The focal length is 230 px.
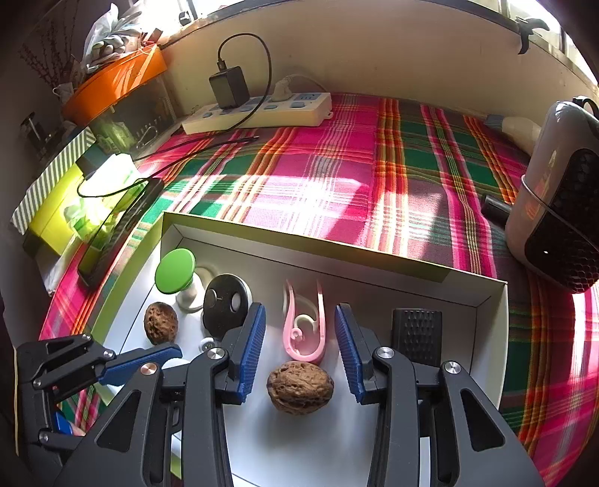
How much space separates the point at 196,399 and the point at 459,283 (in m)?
0.13

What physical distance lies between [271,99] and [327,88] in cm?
11.5

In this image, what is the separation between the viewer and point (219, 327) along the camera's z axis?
121 mm

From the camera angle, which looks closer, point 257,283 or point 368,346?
point 368,346

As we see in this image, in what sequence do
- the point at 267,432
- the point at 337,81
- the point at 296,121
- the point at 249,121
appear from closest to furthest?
1. the point at 267,432
2. the point at 296,121
3. the point at 249,121
4. the point at 337,81

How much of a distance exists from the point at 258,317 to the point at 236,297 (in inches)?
0.89

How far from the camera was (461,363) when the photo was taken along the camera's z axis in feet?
0.32

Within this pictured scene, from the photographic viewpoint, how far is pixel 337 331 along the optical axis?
110 millimetres

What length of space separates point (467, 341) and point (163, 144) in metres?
0.51

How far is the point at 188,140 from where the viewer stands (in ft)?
1.08

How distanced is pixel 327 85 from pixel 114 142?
0.43m

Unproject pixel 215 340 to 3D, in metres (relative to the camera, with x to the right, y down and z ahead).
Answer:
(-0.050, 0.054, 0.126)

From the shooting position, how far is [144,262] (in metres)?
0.15

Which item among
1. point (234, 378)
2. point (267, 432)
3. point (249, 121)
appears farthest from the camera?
point (249, 121)

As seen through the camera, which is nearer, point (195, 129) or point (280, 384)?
point (280, 384)

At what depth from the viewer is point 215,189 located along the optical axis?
0.22 metres

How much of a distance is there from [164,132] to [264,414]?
1.772 feet

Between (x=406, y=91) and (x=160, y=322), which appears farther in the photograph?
(x=406, y=91)

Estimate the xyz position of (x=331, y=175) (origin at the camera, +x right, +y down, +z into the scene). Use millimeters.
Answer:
(30, -68, 197)

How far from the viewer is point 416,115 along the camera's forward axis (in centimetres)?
26.0

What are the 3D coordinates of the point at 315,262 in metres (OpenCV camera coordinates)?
(0.011, 0.006, 0.137)

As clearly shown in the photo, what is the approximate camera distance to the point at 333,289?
13.9 cm

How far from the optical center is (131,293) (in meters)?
0.14
